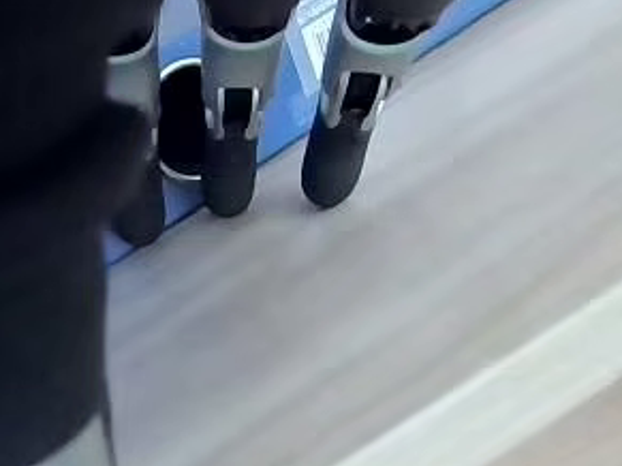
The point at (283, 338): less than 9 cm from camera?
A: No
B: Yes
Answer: A
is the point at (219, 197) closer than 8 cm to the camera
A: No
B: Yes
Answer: A
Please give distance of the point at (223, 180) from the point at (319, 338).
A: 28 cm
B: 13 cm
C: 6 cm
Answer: C
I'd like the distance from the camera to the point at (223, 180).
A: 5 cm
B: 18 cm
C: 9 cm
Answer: B
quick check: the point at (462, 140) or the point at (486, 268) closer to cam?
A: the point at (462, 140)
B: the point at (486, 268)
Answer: B
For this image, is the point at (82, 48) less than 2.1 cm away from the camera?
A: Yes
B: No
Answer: B
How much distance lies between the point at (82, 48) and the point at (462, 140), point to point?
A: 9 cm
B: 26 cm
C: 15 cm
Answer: C
